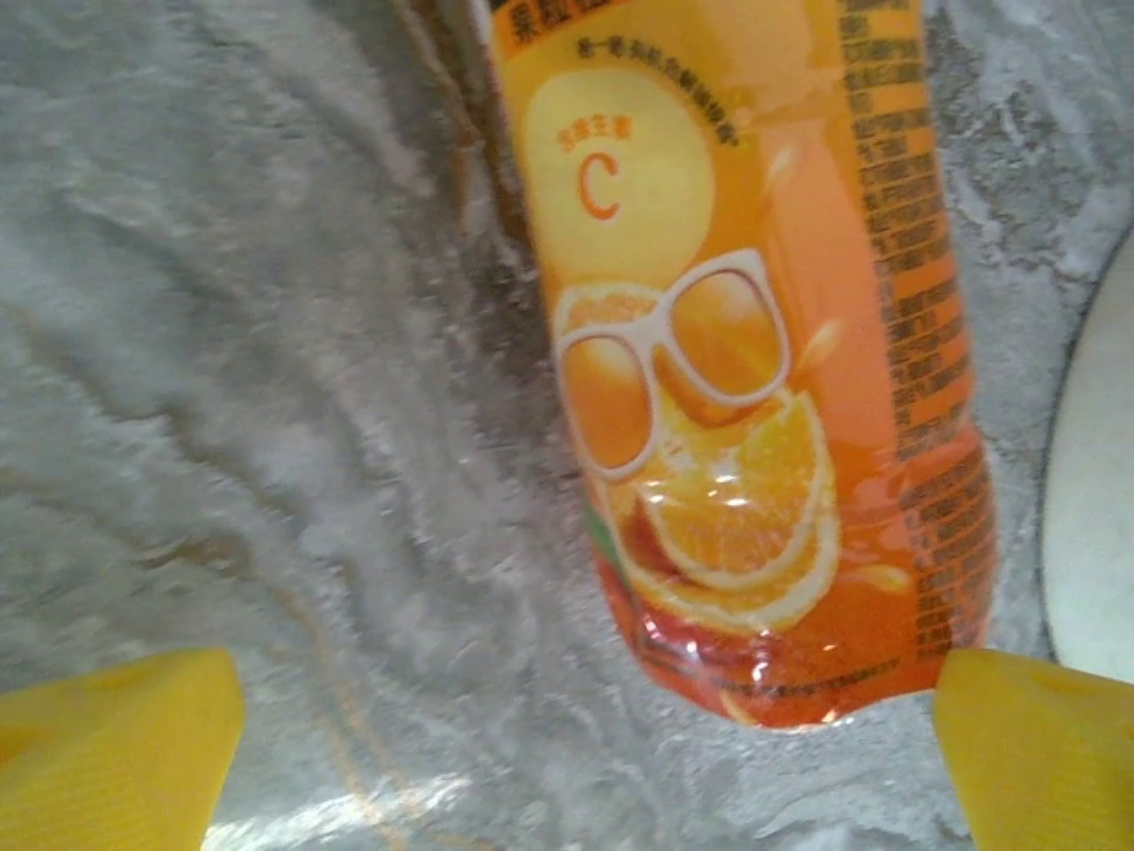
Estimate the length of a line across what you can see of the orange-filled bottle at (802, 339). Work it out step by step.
True size ≈ 5.0 cm
Edge pixels: (558, 375), (963, 316)
Size in the image = sqrt((963 - 558)^2 + (375 - 316)^2) = 409 px
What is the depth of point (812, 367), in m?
0.077
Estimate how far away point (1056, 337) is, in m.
0.210
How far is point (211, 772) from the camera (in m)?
0.087
